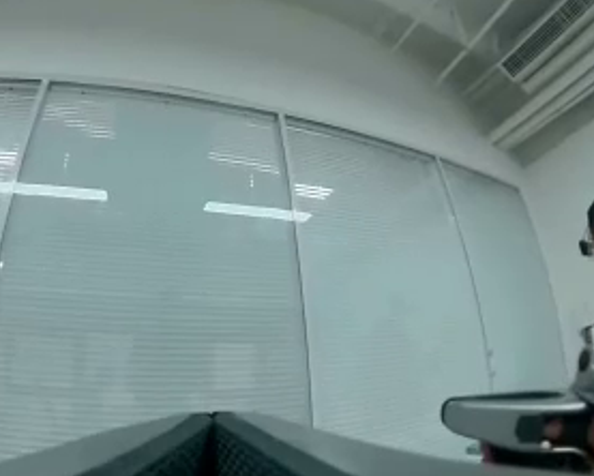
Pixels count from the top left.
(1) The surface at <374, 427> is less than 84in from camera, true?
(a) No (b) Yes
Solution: (b)
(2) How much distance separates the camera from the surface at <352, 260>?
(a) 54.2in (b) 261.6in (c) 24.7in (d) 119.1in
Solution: (a)
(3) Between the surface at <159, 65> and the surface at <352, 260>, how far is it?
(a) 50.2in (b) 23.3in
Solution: (a)
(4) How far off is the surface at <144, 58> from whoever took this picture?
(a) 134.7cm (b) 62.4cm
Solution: (a)
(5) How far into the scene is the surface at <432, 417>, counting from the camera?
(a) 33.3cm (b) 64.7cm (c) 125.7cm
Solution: (c)
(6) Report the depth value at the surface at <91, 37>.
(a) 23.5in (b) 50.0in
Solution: (b)
